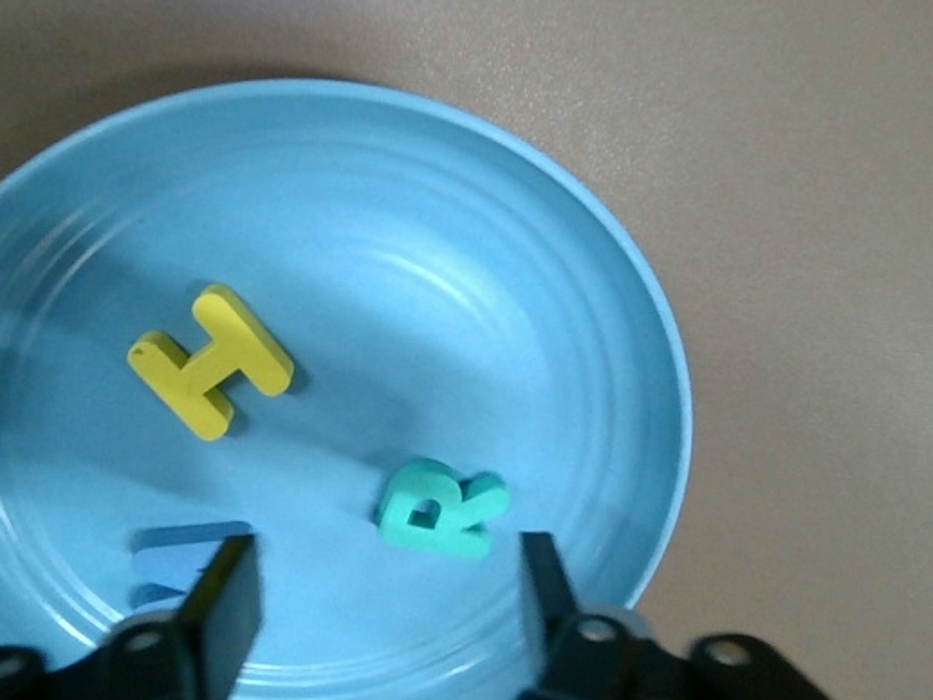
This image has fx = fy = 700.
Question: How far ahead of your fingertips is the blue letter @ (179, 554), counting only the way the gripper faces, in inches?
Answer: 1.0 inches.

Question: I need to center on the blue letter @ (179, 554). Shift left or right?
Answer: Left.

